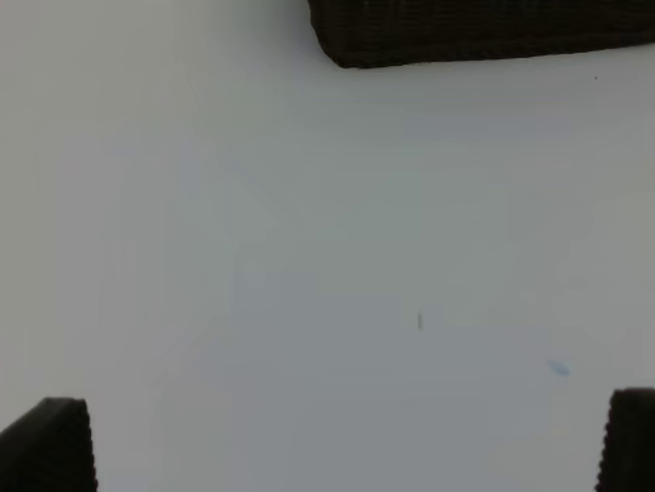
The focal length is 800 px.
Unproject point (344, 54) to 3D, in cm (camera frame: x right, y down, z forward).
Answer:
(1.0, -11.6, 48.5)

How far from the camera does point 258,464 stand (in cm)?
36.0

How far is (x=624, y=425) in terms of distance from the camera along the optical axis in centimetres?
11.5

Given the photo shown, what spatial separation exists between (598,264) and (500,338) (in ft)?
0.234

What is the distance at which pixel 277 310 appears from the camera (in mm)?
403

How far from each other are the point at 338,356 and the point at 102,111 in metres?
0.213

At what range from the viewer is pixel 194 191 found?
444 mm

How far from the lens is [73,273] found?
0.414m

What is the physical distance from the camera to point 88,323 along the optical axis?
0.399 metres

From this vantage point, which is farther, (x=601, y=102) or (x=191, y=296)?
(x=601, y=102)

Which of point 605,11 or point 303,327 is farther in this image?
point 605,11

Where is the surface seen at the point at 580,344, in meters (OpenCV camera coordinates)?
(0.123, 0.048, 0.394)

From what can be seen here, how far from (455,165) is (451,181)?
12 millimetres

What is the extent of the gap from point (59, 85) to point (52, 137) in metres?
0.043

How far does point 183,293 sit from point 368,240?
0.101 meters

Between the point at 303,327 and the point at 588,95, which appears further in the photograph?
the point at 588,95

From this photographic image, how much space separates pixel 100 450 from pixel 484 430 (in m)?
0.174

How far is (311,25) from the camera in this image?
0.519m

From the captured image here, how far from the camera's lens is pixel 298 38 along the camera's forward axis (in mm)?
513

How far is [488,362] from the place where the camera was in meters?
0.389

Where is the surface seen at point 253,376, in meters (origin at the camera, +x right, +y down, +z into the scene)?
(-0.035, 0.062, 0.384)
